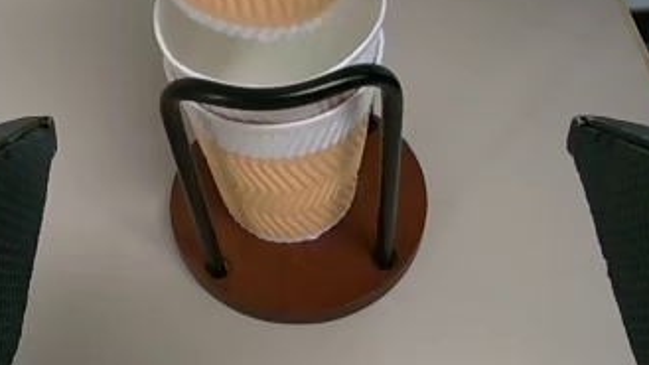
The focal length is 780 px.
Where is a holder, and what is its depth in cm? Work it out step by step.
Location: (294, 283)
Endpoints: (172, 207), (422, 186)
Size in pixels = sqrt((422 - 172)^2 + (207 - 186)^2) = 251 px
Actual size ≈ 10.1 cm
Depth = focal length * actual size / size in pixels = 780 * 10.1 / 251 = 31.4 cm
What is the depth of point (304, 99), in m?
0.21
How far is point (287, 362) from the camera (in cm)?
28.1
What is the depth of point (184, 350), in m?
0.29
